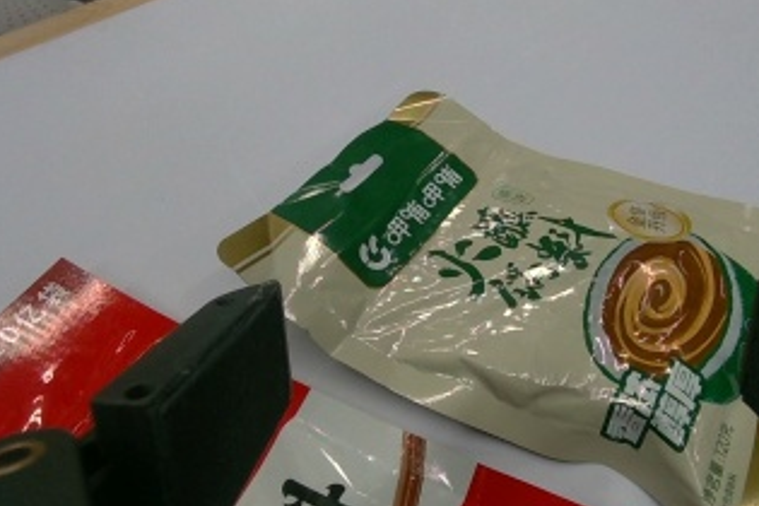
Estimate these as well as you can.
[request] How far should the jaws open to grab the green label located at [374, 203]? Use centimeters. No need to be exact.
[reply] 5 cm
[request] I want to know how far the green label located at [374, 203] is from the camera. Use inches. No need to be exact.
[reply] 8 in
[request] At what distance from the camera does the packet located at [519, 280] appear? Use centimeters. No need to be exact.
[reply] 18 cm
